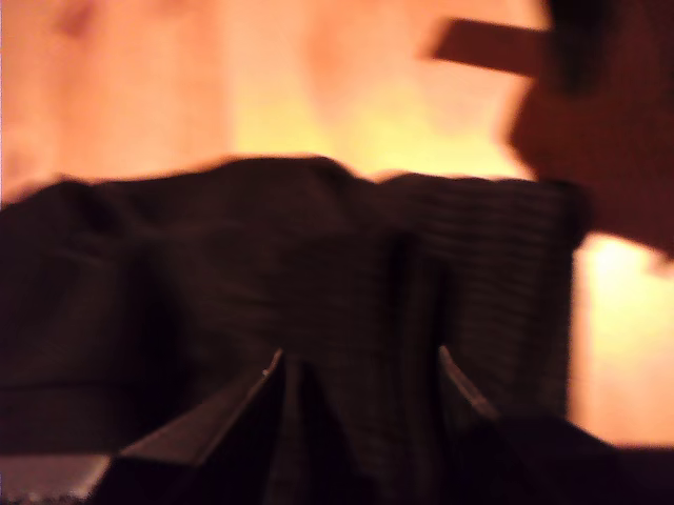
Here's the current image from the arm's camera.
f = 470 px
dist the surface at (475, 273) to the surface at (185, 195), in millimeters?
144 millimeters.
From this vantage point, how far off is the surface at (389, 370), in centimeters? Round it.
16 centimeters.
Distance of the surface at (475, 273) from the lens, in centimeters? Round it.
17 centimeters.
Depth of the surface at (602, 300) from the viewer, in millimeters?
164 millimeters.
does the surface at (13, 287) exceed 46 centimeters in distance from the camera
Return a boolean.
False
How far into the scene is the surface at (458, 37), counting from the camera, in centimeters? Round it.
20 centimeters.
